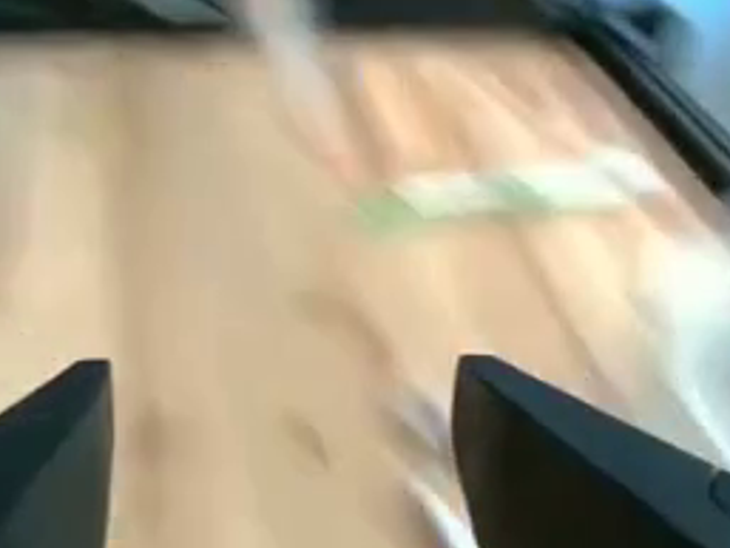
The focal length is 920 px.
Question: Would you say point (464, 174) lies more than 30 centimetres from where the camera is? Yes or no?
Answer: yes

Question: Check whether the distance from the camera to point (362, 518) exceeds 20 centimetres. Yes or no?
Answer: yes

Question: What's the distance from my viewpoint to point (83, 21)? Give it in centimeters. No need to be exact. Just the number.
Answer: 63

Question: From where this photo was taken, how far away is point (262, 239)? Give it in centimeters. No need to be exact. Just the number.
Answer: 49

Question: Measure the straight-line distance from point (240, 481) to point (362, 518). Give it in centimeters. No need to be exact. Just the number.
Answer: 5

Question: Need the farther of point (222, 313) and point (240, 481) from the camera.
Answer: point (222, 313)

